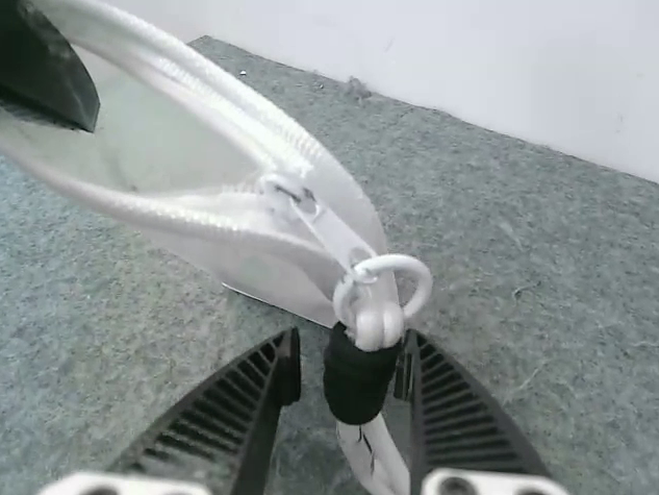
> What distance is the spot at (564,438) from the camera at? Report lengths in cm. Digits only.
22.4
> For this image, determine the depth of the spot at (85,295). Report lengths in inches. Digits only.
12.0
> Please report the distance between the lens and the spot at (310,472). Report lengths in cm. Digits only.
22.2
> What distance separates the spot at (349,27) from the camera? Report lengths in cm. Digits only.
47.2
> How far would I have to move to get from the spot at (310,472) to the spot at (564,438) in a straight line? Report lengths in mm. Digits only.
123
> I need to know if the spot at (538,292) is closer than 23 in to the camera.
yes
